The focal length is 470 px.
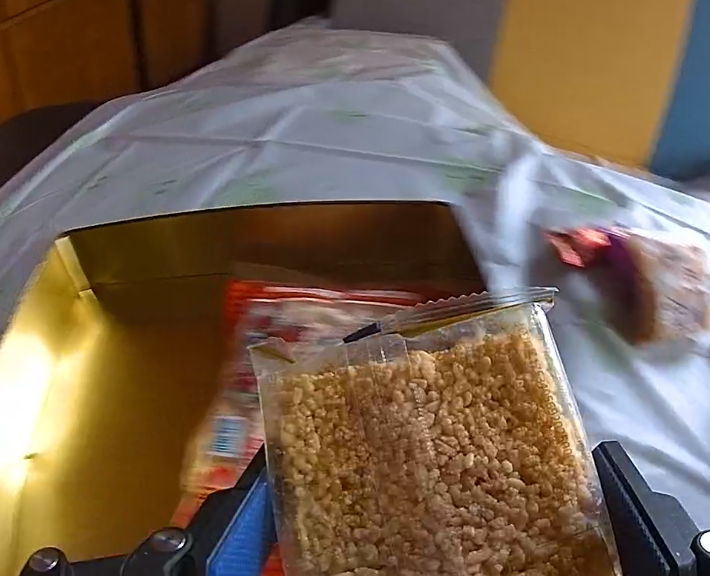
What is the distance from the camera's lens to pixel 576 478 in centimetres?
8.9

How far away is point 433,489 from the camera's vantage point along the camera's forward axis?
0.093 metres

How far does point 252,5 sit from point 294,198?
1178 mm

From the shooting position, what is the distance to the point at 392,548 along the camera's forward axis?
8.7 centimetres

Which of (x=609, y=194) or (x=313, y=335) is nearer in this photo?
(x=313, y=335)

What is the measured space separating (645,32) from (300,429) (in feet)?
3.280

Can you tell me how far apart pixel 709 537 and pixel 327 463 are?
0.082 meters

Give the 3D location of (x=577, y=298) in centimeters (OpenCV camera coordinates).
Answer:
(15.1, 0.6, 29.7)

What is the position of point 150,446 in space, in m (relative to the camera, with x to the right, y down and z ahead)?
(-0.113, 0.081, 0.227)

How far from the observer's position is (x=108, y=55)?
35.83 inches

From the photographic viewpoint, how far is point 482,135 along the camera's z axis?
0.474 metres

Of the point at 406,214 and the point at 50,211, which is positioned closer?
the point at 406,214

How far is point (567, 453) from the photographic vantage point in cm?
9.3

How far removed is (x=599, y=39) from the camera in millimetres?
755

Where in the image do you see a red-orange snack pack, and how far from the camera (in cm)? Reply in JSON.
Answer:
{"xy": [261, 319], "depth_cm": 26.1}

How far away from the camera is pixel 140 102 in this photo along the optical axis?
57.0cm

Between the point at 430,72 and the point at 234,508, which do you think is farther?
the point at 430,72

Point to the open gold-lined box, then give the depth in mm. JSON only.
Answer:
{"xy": [85, 381], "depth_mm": 256}

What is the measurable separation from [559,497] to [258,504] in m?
0.066
